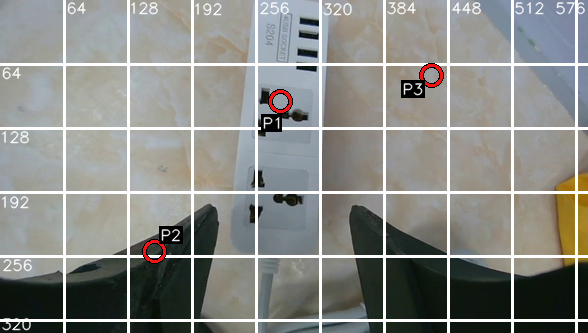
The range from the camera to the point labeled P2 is 0.09 meters.
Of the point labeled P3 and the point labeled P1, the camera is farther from the point labeled P3.
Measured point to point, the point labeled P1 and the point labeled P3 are 0.13 meters apart.
